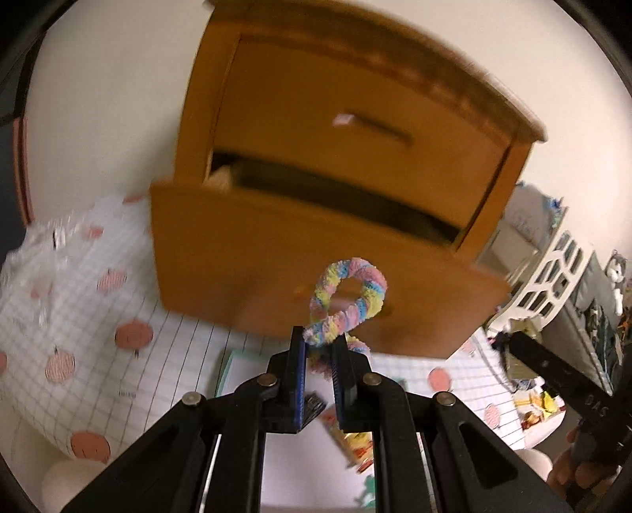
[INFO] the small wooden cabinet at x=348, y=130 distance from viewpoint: 9.6 inches
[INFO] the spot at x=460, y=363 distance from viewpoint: 19.0 inches
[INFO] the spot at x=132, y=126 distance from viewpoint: 19.1 inches
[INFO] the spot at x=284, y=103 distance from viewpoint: 8.8 inches
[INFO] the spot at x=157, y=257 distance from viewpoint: 7.5 inches
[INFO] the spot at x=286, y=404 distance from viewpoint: 2.8 inches
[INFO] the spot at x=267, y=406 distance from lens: 2.8 inches
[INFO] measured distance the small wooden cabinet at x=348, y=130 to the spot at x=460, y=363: 21.8 inches
